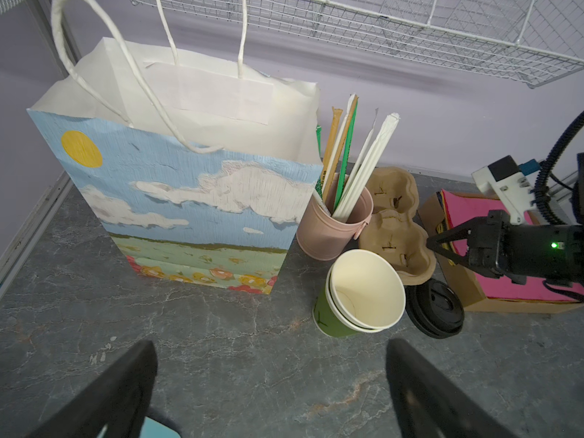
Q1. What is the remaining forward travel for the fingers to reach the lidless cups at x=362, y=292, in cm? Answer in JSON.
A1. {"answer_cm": 20.3}

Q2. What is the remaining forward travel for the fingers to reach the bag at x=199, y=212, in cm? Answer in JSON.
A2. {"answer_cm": 14.7}

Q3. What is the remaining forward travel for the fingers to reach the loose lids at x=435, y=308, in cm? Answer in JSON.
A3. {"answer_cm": 21.7}

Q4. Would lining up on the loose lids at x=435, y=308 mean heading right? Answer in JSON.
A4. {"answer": true}

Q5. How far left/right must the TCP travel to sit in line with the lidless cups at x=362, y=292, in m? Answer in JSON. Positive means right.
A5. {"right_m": 0.139}

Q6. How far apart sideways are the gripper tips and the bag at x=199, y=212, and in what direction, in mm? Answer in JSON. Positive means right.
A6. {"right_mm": -59}

